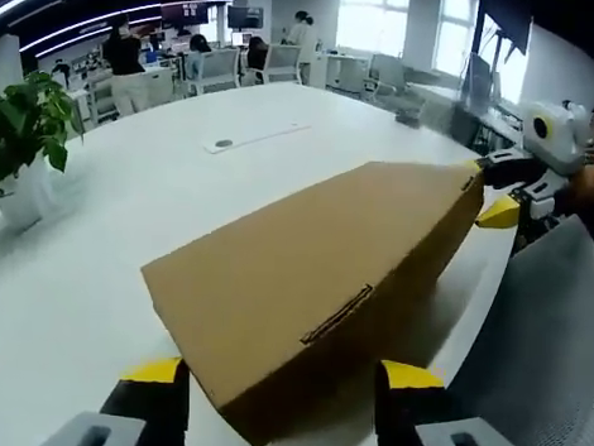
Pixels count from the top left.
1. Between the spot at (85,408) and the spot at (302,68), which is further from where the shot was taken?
The spot at (302,68)
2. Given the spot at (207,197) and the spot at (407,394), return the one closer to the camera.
The spot at (407,394)
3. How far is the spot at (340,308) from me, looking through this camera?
Approx. 11.0 centimetres
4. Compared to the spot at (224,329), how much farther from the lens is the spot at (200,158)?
Approx. 41.8 centimetres
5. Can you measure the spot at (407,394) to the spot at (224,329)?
Approx. 8.0 centimetres
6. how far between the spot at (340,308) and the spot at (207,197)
Approx. 35.7 centimetres
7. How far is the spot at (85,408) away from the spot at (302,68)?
Approx. 395.2 centimetres
